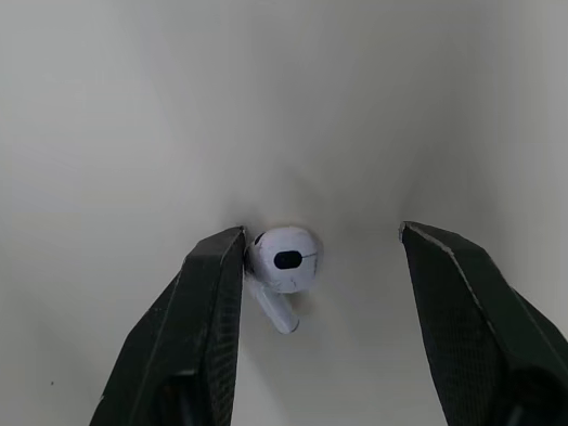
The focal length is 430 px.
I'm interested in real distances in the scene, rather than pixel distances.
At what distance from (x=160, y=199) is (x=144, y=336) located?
0.138ft

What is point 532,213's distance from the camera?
0.10 meters

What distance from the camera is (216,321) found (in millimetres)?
68

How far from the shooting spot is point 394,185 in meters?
0.10

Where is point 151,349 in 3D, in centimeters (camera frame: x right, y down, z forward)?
(-2.0, 2.0, 6.4)

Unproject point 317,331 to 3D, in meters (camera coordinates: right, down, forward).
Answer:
(0.009, 0.031, 0.113)

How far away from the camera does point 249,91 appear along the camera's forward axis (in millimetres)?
91

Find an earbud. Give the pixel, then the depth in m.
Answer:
[286, 258], 0.095 m

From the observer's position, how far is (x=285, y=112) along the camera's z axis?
9.3cm

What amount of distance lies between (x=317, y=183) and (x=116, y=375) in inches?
2.29

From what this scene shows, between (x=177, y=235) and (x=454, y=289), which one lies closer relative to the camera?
(x=454, y=289)

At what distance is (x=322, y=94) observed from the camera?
9.1 centimetres

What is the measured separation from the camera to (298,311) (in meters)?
0.11

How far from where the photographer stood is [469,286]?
68mm

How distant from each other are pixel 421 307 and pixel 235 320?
38mm

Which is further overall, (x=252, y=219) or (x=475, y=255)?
(x=252, y=219)

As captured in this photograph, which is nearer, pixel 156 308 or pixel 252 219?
pixel 156 308

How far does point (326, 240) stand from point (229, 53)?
49 mm
